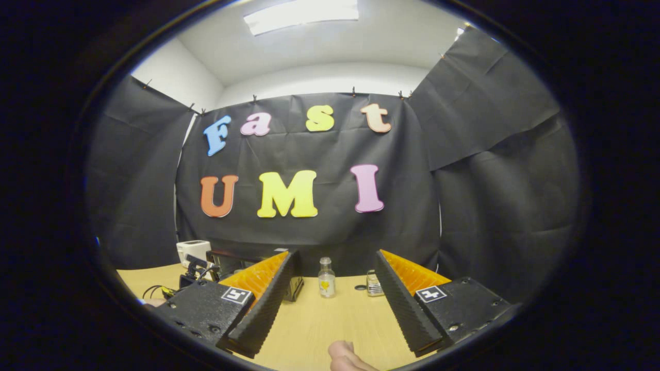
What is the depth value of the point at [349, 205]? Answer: 35.0 inches.
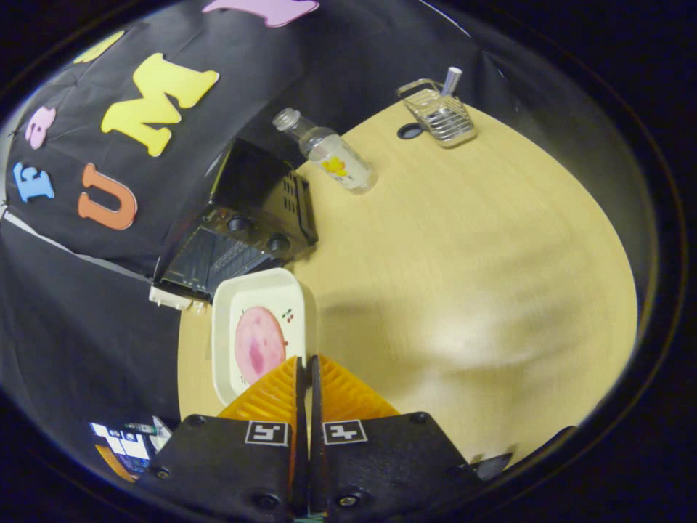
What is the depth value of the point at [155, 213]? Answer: 22.5 inches.
